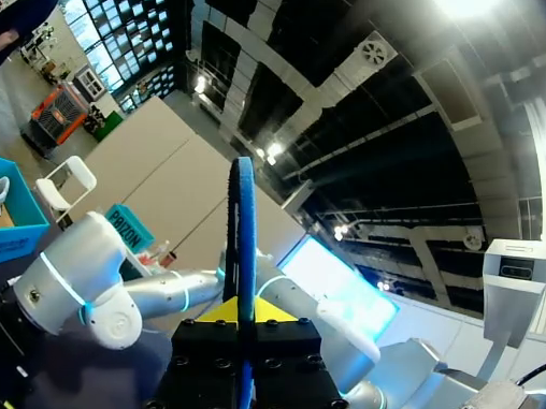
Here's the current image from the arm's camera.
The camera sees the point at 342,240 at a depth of 31 ft.
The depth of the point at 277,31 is 15 ft.
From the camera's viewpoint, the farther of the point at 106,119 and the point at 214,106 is the point at 214,106.
